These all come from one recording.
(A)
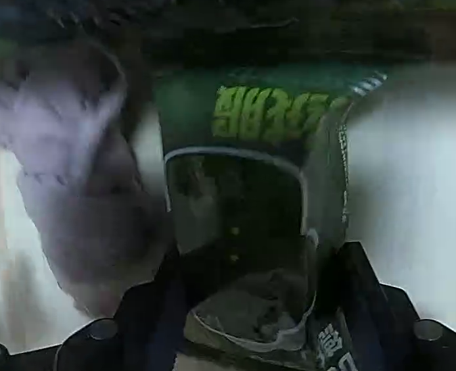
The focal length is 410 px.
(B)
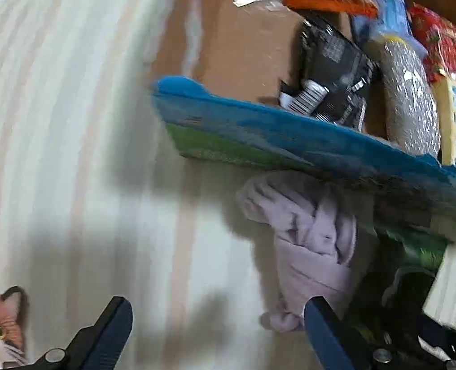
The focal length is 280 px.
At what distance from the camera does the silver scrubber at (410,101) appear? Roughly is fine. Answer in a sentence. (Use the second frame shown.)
The silver scrubber at (410,101) sits about 0.17 metres away.
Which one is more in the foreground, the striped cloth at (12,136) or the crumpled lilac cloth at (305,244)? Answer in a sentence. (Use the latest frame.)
The crumpled lilac cloth is nearer.
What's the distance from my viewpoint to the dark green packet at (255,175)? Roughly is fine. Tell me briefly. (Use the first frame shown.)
Roughly 0.08 metres.
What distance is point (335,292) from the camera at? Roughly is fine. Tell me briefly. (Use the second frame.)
Roughly 0.16 metres.
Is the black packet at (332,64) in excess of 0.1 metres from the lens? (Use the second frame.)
yes
